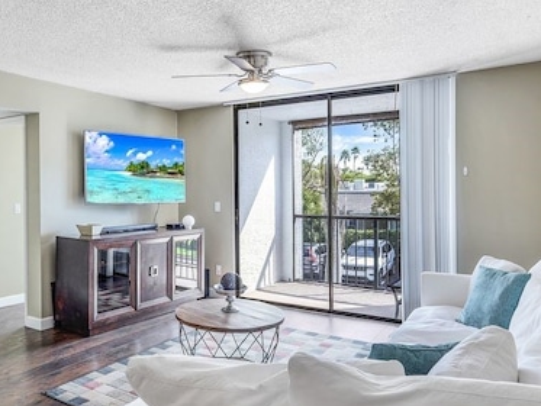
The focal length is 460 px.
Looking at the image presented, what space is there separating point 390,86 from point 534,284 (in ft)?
9.09

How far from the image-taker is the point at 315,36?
3.23 meters

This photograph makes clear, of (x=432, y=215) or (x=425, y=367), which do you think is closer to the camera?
(x=425, y=367)

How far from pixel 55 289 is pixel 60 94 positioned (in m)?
1.89

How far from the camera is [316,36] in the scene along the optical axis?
3234mm

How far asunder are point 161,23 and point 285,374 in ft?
7.62

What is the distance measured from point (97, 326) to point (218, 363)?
121 inches

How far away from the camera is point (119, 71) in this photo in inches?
152

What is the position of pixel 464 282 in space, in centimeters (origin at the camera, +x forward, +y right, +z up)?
(359, 138, -57)

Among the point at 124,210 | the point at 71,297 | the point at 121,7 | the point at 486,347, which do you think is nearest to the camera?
the point at 486,347

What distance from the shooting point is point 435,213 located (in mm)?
4485

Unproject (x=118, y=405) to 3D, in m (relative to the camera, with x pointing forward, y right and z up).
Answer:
(2.66, -0.91, -1.20)

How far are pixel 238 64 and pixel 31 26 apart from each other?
1383 millimetres

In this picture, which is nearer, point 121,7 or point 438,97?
point 121,7

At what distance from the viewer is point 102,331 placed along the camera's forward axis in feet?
13.4

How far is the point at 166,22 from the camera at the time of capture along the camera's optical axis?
2800 mm

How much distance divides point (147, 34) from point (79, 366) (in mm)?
2409

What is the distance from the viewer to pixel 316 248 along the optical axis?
6300mm

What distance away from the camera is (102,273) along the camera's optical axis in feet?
13.5

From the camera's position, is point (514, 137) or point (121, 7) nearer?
point (121, 7)

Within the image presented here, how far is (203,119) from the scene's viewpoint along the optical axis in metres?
5.71

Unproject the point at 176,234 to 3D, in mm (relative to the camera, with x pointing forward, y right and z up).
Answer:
(4889, -1023, -336)

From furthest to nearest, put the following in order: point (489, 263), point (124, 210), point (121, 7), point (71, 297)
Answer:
point (124, 210)
point (71, 297)
point (489, 263)
point (121, 7)
